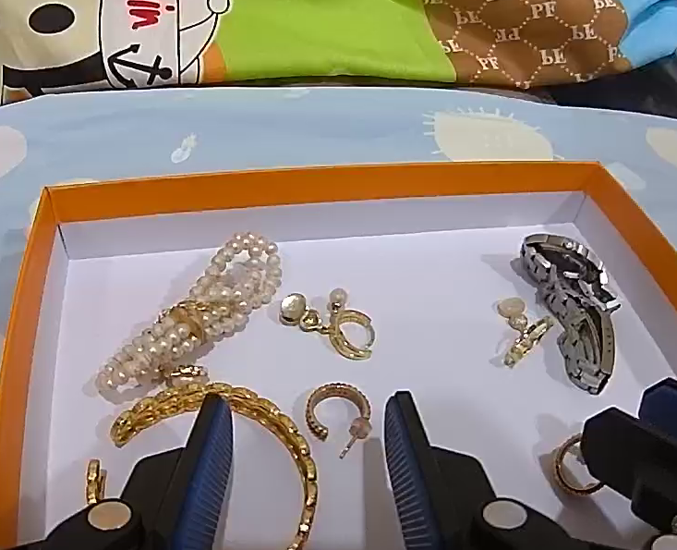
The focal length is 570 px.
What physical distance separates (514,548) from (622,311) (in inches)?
5.71

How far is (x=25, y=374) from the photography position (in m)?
0.127

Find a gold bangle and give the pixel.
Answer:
(296,473)

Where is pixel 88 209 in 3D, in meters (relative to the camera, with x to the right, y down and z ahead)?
(-0.078, -0.020, 0.166)

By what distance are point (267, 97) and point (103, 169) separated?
3.69 inches

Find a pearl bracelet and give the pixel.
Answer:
(195, 315)

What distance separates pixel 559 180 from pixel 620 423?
11.6 cm

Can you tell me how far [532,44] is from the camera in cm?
35.9

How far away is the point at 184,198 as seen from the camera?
0.564 feet

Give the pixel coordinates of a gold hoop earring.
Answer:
(338, 403)

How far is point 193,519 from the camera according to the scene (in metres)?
0.085

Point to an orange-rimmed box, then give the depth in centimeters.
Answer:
(10,398), 11.6 centimeters

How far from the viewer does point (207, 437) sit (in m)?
0.105

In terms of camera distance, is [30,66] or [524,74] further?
[524,74]

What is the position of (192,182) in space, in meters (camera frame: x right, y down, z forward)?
(-0.045, -0.029, 0.170)

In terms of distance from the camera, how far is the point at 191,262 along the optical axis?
18.1 cm

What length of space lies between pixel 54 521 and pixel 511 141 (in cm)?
24.7

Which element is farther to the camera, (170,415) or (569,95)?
(569,95)

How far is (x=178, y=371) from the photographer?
14.9 cm

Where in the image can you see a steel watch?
(573, 306)

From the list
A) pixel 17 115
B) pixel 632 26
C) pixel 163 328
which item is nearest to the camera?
pixel 163 328

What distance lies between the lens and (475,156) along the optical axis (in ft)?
0.827
